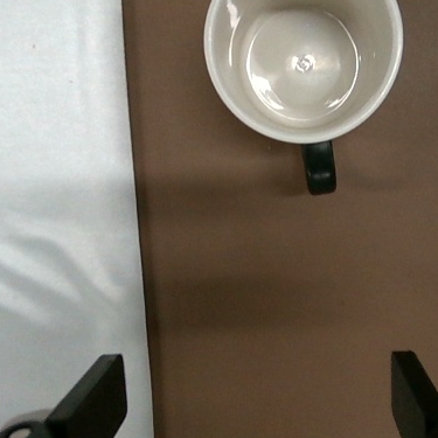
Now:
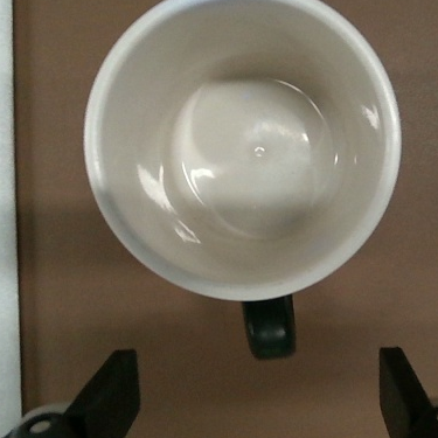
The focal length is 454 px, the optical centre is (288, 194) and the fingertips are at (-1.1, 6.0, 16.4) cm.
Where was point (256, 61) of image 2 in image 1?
out of view
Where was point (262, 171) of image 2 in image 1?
[305, 77]
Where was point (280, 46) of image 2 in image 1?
out of view
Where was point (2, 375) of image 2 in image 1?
[128, 227]
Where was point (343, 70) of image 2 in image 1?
out of view
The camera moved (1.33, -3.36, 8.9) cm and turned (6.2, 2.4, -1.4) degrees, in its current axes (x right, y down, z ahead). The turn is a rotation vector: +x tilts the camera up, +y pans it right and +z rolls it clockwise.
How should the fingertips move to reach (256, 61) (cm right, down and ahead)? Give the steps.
Same point in image 1: out of view, so can't triangulate
Estimated depth ≈ 19.9 cm
Right of the camera = (x - centre x) * depth / focal length = (256 - 288) * 19.9 / 454 = -1.4 cm
Down from the camera = (y - centre y) * depth / focal length = (61 - 194) * 19.9 / 454 = -5.8 cm
From the fingertips = (right, down, depth) - fingertips = (-1.4, -5.8, 19.9) - (-1.1, 6.0, 16.4) = (-0.3, -11.8, 3.5) cm
Between the fingers? no
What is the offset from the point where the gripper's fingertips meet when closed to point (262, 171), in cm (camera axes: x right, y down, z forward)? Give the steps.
Same point in image 1: (305, 77)
Lens distortion: small
Corrected for the turn = (305, 77) rotated by (-6.2, -2.4, 1.4) degrees = (288, 128)
Parallax in y = 128 - 171 = -43 px
Pixels from centre = 128 - 194 = -66 px
Depth = (focal length * move down - pixels from centre * move ahead) / parallax = (454 * (-3.36) - (-66) * 8.9) / (-43) = (-1525.44 - (-587.4)) / (-43) = -938.04 / (-43) = 21.8 cm
Right of the camera = (x - centre x) * depth / focal length = (262 - 288) * 21.8 / 454 = -1.2 cm
Down from the camera = (y - centre y) * depth / focal length = (171 - 194) * 21.8 / 454 = -1.1 cm
From the fingertips = (right, down, depth) - fingertips = (-1.2, -1.1, 21.8) - (-1.1, 6.0, 16.4) = (-0.1, -7.1, 5.4) cm
Between the fingers? no
